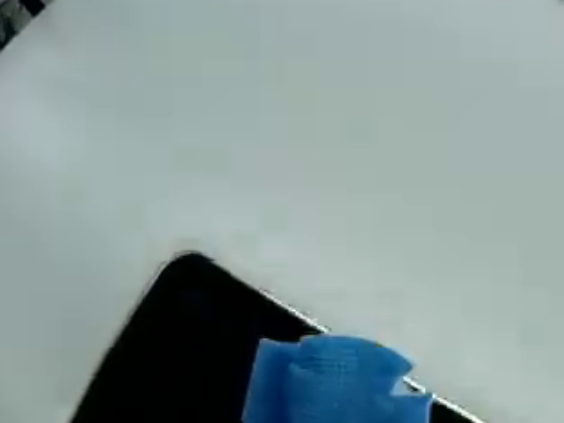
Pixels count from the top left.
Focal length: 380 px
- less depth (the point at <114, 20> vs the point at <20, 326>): The point at <20, 326>.
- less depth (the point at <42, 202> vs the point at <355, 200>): The point at <355, 200>.
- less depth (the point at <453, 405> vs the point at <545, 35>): The point at <453, 405>.
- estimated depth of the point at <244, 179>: 0.182 metres.
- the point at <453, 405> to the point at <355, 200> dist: 0.093 metres.
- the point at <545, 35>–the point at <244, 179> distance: 0.234 metres.
